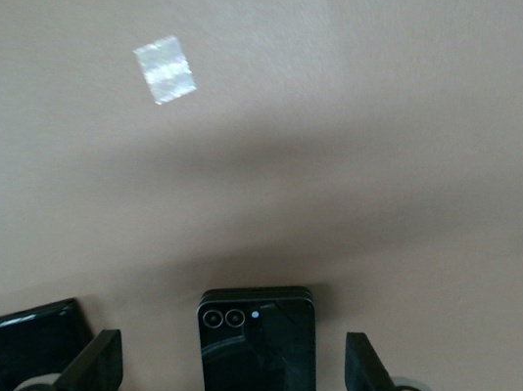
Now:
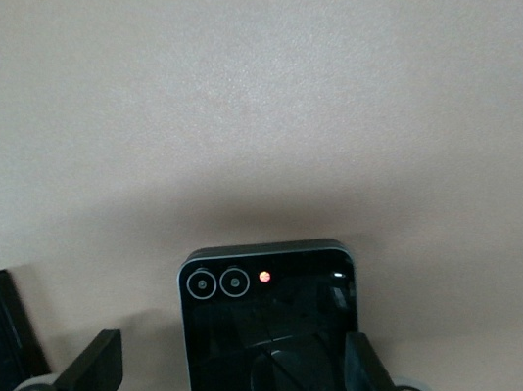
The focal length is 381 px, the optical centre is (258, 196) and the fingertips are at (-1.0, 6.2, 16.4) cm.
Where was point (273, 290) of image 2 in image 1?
[261, 324]
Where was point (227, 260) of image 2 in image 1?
[230, 303]
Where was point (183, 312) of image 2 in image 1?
[200, 336]
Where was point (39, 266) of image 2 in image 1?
[97, 296]
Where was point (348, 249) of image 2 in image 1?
[313, 297]
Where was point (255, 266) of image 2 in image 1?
[248, 308]
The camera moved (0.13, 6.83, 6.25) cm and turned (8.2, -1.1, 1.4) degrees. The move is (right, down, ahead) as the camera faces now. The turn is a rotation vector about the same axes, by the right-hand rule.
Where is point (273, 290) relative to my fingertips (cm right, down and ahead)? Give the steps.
In image 1: (261, 324)
Lens distortion: small
Corrected for the turn = (261, 324) rotated by (-8.2, 1.1, -1.4) degrees = (273, 388)
Parallax in y = 388 − 290 = 98 px
Pixels from centre = 388 − 196 = 192 px
Depth = (focal length × move down − pixels from centre × move ahead) / parallax = (381 × 6.83 − 192 × 6.25) / 98 = (2602.23 − 1200) / 98 = 1402.23 / 98 = 14.3 cm
Right of the camera = (x − centre x) × depth / focal length = (273 − 258) × 14.3 / 381 = 0.6 cm
Down from the camera = (y − centre y) × depth / focal length = (290 − 196) × 14.3 / 381 = 3.5 cm
From the fingertips = (right, down, depth) − fingertips = (0.6, 3.5, 14.3) − (-1.0, 6.2, 16.4) = (1.6, -2.7, -2.1) cm
Would the fingertips close on that exact spot? no
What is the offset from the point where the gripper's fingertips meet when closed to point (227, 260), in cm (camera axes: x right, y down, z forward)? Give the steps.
In image 1: (230, 303)
Lens distortion: small
Corrected for the turn = (230, 303) rotated by (-8.2, 1.1, -1.4) degrees = (240, 365)
Parallax in y = 365 − 260 = 105 px
Pixels from centre = 365 − 196 = 169 px
Depth = (focal length × move down − pixels from centre × move ahead) / parallax = (381 × 6.83 − 169 × 6.25) / 105 = (2602.23 − 1056.25) / 105 = 1545.98 / 105 = 14.7 cm
Right of the camera = (x − centre x) × depth / focal length = (227 − 258) × 14.7 / 381 = -1.2 cm
Down from the camera = (y − centre y) × depth / focal length = (260 − 196) × 14.7 / 381 = 2.5 cm
From the fingertips = (right, down, depth) − fingertips = (-1.2, 2.5, 14.7) − (-1.0, 6.2, 16.4) = (-0.2, -3.7, -1.7) cm
Would the fingertips close on that exact spot? no
